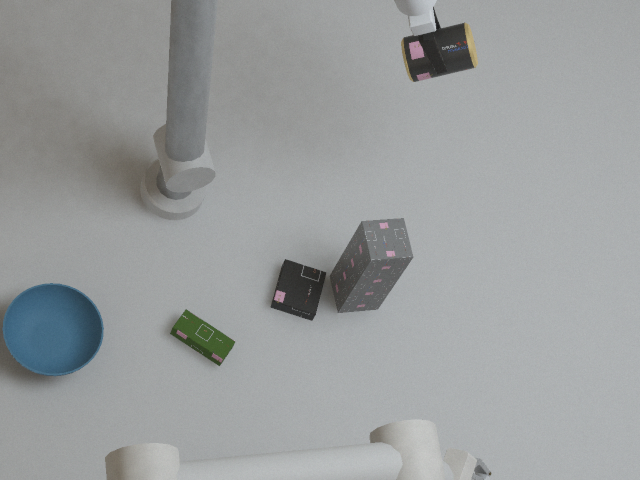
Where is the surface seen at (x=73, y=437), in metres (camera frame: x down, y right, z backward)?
(0.310, -0.388, -2.394)

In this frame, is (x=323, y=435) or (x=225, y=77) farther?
(x=225, y=77)

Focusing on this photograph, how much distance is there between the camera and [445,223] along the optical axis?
2742 millimetres

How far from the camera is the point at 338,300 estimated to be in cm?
259.7

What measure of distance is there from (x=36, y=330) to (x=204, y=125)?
430mm

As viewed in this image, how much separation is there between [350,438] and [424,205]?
0.477 m

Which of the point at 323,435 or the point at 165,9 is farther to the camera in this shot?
the point at 165,9

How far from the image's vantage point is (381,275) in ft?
8.173

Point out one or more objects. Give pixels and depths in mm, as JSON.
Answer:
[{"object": "box", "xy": [371, 265], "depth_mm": 2445}]

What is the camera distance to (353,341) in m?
2.590

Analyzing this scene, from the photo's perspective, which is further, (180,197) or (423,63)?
(180,197)

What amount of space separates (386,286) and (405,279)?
136 millimetres

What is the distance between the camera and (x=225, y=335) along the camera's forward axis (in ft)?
8.216

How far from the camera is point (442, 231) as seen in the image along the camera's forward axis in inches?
107.57

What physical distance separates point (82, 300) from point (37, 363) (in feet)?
0.409

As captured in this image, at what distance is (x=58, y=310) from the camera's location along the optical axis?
247.3 cm

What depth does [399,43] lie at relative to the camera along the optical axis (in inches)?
114.08

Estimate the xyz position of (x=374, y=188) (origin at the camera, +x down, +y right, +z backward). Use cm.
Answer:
(-9.3, 9.8, -273.8)
